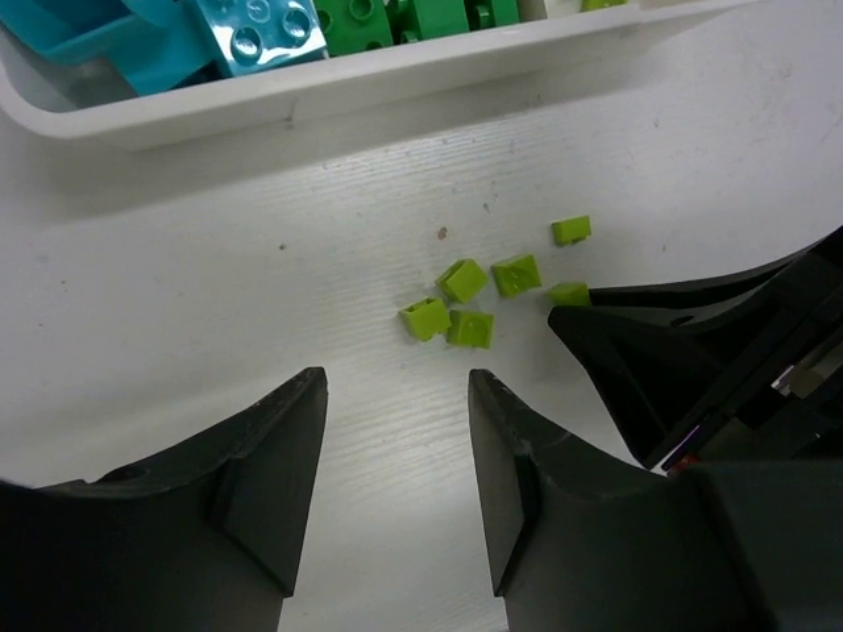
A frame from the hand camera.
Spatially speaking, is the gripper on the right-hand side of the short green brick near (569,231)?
nope
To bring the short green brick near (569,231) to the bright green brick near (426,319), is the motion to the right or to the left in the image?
left
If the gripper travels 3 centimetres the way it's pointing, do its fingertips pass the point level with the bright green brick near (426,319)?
nope
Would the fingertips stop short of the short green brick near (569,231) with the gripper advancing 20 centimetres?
nope
